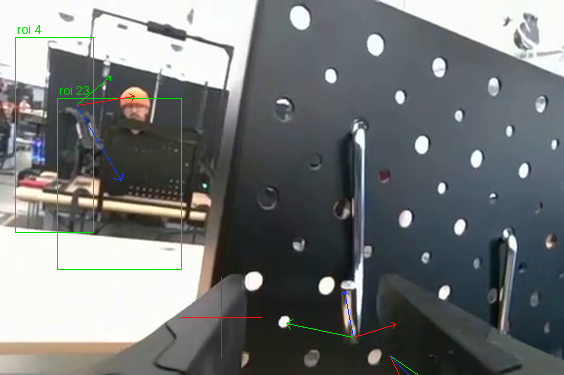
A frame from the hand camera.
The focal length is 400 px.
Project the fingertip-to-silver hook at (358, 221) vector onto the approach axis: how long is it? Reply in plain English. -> Approximately 2.4 centimeters.
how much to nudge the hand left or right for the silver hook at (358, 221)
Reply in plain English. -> I'd say 1.4 centimeters to the right.
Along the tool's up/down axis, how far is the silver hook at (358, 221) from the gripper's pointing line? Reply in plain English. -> 1.3 centimeters up relative to the gripper axis.
